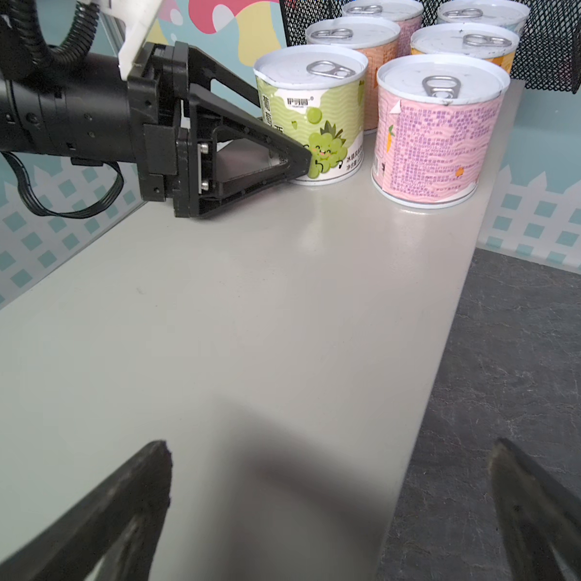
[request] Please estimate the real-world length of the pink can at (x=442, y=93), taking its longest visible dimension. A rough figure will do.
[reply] About 9 centimetres.
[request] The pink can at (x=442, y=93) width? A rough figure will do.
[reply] 6 centimetres, roughly.
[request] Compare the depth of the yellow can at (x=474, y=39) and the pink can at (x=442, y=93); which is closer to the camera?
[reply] The closer one is the pink can.
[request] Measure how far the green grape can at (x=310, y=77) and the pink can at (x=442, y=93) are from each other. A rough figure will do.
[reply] I get 8 centimetres.
